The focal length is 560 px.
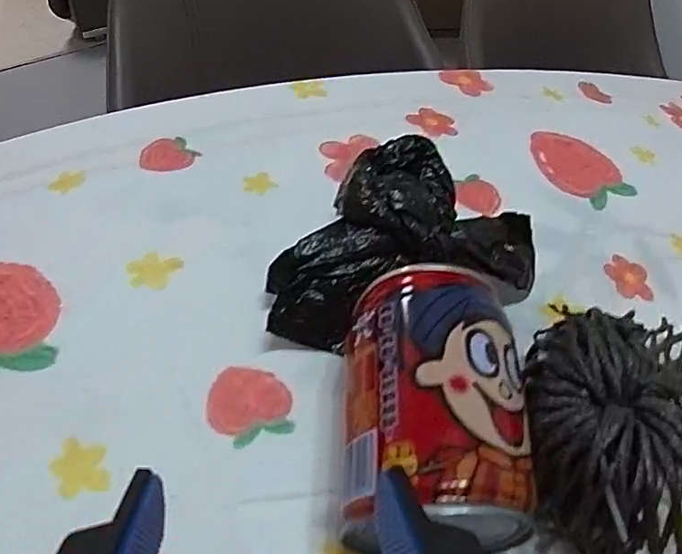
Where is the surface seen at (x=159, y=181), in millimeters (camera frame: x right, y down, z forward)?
(-99, -55, 293)

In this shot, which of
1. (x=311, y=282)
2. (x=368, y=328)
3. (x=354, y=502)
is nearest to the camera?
(x=354, y=502)

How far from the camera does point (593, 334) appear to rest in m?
0.184

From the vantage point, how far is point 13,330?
21.9 cm

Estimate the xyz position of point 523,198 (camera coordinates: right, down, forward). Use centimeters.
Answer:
(11.2, -4.9, 32.6)

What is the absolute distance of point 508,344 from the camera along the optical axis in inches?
7.06

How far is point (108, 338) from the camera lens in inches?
8.83

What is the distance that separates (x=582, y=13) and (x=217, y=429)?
3.135 feet

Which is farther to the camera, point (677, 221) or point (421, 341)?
point (677, 221)

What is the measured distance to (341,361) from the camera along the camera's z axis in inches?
9.19

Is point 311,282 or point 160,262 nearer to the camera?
point 311,282

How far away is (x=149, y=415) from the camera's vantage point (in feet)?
0.670

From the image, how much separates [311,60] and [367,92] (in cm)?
38.3

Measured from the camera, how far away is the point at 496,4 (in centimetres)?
79.7

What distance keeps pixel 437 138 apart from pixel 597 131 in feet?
0.506

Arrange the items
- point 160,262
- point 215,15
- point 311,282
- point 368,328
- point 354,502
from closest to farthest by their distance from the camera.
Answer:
point 354,502, point 368,328, point 311,282, point 160,262, point 215,15

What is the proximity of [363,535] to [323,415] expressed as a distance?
63 mm

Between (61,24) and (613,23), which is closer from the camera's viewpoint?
(613,23)

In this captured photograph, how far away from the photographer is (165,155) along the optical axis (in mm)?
309

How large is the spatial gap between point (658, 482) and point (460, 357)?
3.08 inches

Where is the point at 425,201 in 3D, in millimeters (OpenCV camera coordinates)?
(37, -33, 241)

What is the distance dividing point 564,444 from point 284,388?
11.2 cm

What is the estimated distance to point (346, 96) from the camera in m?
0.372
